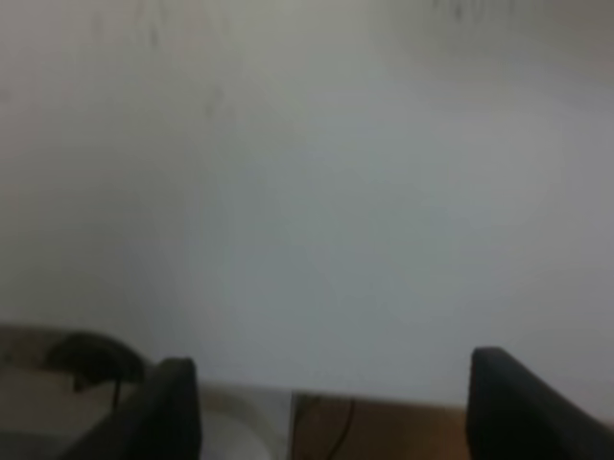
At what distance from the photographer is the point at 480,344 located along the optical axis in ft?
1.01

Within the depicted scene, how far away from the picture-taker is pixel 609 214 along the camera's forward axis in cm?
28.9

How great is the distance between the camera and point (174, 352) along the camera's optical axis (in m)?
0.32

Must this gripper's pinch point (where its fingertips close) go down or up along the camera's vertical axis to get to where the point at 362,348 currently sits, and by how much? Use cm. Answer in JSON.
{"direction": "down", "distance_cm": 3.1}

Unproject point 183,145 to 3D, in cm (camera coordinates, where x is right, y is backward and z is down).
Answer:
(-6.3, -29.9, -4.6)

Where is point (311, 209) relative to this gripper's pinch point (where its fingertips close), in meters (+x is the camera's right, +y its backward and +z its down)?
(-0.001, -0.179, -0.043)

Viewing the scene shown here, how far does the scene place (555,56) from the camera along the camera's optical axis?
0.28 metres

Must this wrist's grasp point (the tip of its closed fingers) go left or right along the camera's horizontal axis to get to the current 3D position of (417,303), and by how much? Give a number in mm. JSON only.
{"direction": "right", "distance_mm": 55}

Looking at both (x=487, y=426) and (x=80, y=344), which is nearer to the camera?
(x=487, y=426)

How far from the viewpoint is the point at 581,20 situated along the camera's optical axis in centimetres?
27.3

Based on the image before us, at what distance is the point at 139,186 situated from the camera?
0.30 metres

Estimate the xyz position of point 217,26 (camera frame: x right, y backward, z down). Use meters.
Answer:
(-0.043, -0.287, -0.103)

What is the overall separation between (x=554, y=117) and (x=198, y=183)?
0.18 m

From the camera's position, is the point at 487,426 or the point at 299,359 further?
the point at 299,359

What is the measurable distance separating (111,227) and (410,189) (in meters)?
0.16

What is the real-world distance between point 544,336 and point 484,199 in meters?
0.08

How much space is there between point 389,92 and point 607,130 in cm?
10.6

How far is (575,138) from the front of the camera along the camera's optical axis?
0.926 feet

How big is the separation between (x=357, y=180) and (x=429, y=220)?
42 mm

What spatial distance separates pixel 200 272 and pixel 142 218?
0.04 meters

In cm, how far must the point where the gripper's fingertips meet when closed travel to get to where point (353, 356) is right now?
19.8

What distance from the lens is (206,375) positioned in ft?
1.06

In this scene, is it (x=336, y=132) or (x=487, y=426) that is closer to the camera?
(x=487, y=426)

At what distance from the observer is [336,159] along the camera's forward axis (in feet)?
0.96

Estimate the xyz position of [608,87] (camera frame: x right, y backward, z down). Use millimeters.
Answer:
(144, -277, -69)
